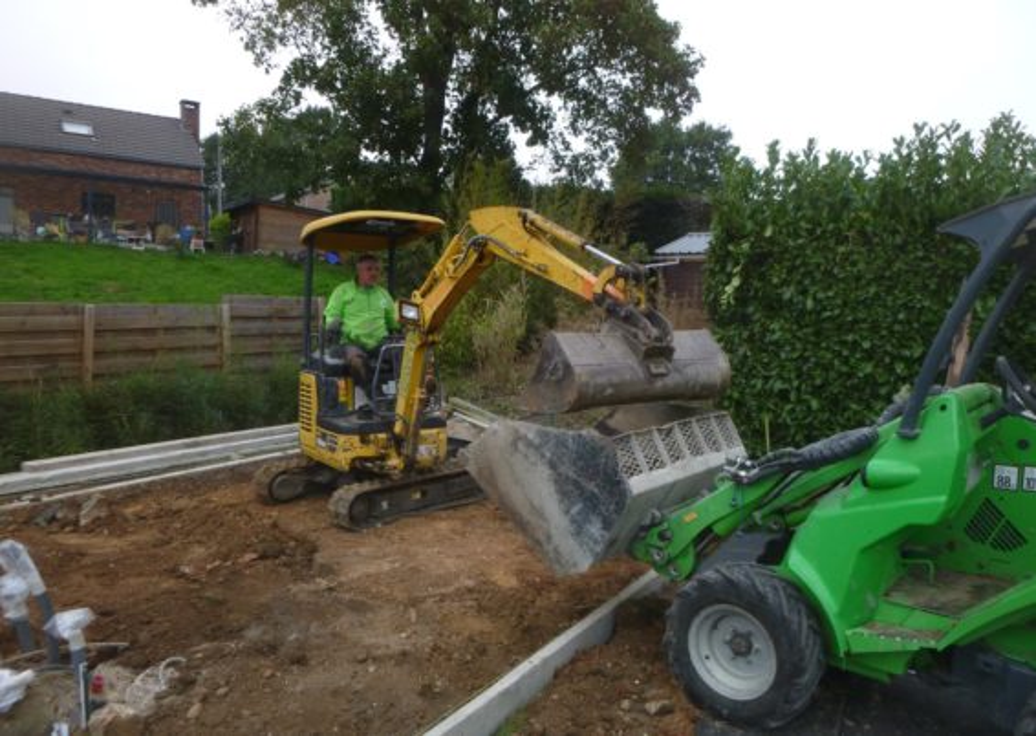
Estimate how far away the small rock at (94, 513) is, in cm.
684.4
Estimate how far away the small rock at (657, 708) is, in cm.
391.9
